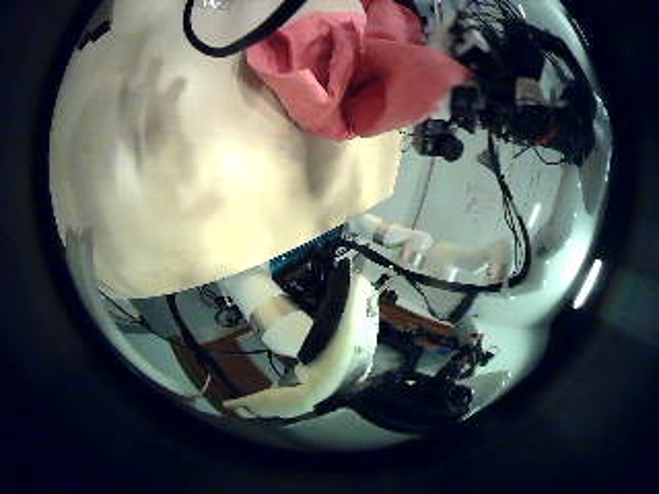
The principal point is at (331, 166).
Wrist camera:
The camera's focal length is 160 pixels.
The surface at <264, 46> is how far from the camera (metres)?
0.17
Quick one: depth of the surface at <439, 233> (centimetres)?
107
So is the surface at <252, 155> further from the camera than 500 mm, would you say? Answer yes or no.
No
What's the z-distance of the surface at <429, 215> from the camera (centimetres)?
113
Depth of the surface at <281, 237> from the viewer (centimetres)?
30
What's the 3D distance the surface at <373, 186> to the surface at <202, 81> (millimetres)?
606
